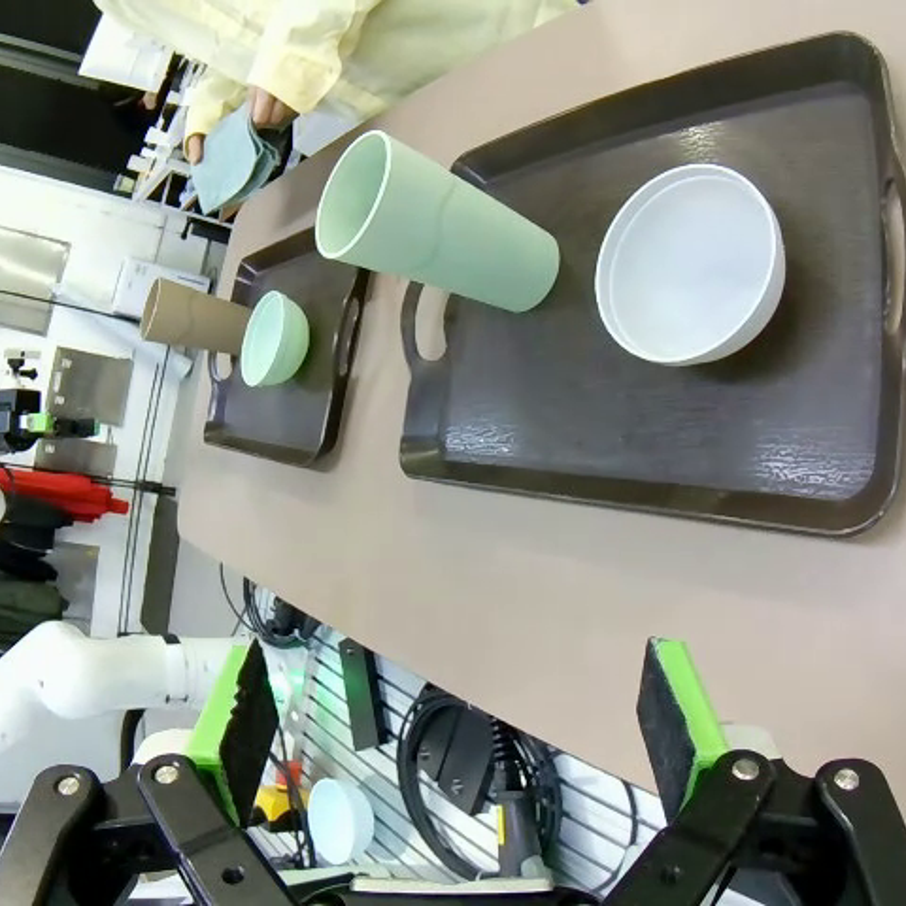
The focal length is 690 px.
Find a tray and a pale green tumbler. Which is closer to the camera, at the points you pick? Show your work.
Tray: at (780, 435), depth ≈ 33.6 cm
Pale green tumbler: at (397, 216), depth ≈ 38.6 cm
Comparison: 33.6 < 38.6
Answer: tray
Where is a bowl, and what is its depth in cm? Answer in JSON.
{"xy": [691, 259], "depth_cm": 38.1}
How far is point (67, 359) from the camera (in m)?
3.502
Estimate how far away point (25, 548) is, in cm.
347.2
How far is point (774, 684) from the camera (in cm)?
32.0
